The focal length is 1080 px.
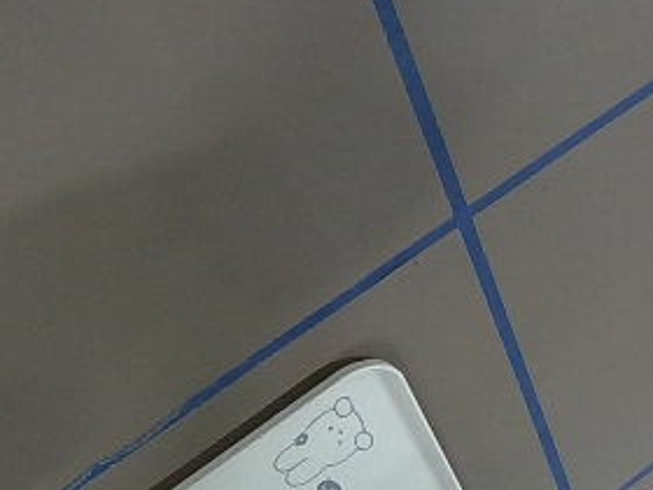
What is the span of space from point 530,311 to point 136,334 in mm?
284

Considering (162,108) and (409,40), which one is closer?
(162,108)

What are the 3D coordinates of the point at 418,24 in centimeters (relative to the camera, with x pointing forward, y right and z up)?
(55.4, 4.7, 11.3)

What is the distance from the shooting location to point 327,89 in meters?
0.549

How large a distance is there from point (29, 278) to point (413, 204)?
0.722 ft

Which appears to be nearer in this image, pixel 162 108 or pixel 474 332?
pixel 162 108

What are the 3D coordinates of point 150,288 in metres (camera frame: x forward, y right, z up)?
(0.566, -0.091, -0.022)

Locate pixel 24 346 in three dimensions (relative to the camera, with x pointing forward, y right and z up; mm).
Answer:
(548, -151, -51)

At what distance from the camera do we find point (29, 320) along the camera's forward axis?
0.541m

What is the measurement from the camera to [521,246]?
689 mm

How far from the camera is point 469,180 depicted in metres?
0.635

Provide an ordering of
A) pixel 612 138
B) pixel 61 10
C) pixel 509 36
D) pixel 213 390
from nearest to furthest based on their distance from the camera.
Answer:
pixel 61 10 → pixel 509 36 → pixel 213 390 → pixel 612 138

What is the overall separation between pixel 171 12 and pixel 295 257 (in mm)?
169

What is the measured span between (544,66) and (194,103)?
21.3cm

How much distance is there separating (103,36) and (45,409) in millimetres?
211

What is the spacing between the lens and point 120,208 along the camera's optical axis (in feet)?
1.738

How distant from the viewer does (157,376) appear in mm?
602

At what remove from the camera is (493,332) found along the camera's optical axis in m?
0.724

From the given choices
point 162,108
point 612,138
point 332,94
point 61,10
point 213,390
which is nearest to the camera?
point 61,10

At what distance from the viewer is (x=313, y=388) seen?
66.3cm

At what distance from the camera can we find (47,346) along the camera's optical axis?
555mm

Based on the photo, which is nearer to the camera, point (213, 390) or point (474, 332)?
point (213, 390)

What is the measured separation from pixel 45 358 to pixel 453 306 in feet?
0.858
